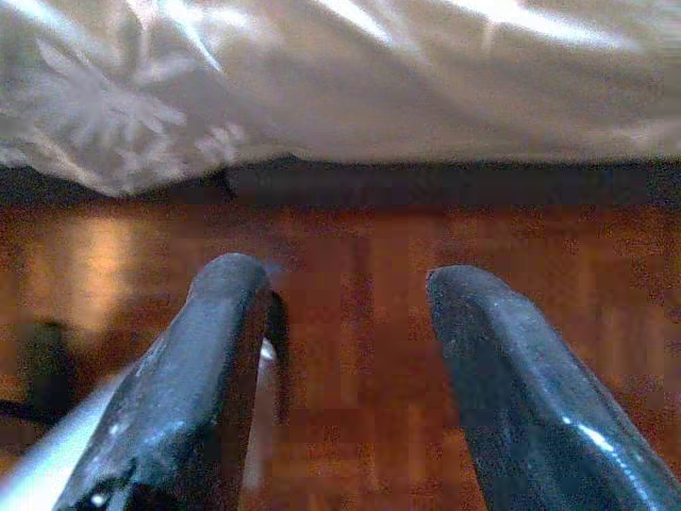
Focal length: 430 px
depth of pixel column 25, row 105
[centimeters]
25.2
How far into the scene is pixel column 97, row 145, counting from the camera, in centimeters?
30.0
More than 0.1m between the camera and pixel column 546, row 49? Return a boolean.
True
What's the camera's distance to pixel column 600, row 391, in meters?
0.057
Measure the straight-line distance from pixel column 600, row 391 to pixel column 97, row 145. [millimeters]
333
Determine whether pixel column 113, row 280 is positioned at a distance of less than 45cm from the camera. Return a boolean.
False
